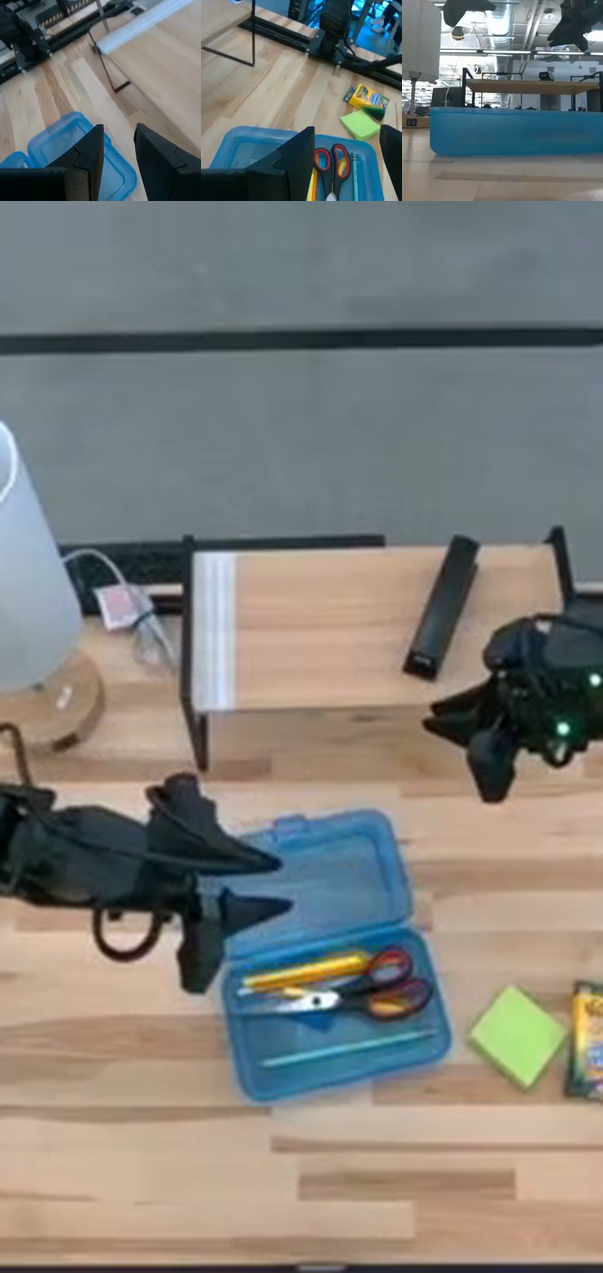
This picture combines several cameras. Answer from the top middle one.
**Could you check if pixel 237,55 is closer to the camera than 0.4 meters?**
No

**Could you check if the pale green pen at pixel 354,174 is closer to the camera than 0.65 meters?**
Yes

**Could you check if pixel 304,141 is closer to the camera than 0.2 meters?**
Yes

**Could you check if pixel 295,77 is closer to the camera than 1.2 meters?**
Yes

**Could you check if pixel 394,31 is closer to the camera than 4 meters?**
Yes

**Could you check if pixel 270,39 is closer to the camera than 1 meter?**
Yes

